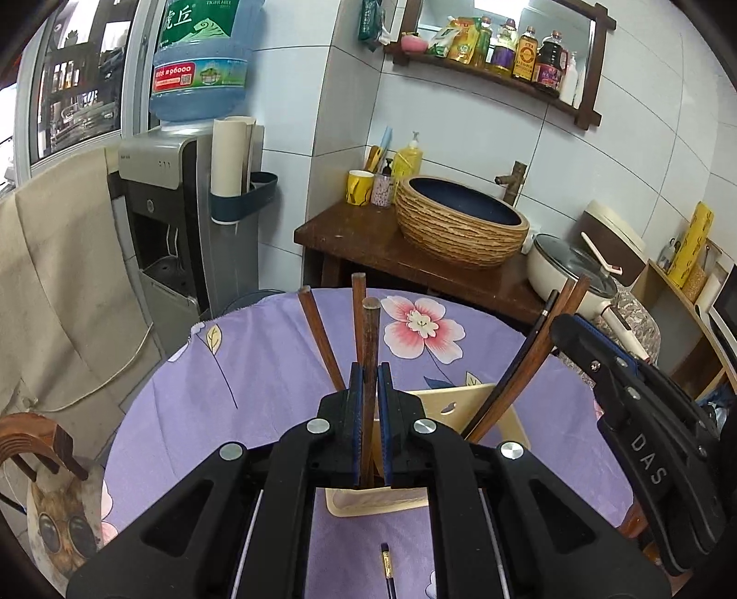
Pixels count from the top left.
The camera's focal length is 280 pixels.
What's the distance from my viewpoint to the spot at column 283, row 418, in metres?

approximately 0.308 metres

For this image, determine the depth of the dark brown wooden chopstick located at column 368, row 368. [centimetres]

approximately 13.0 centimetres

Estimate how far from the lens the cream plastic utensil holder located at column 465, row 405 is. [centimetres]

approximately 22.1 centimetres

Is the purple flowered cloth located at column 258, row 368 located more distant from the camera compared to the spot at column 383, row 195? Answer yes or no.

no

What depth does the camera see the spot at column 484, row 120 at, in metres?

approximately 0.779 metres

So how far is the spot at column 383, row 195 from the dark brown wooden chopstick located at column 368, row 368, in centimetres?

approximately 86.0 centimetres

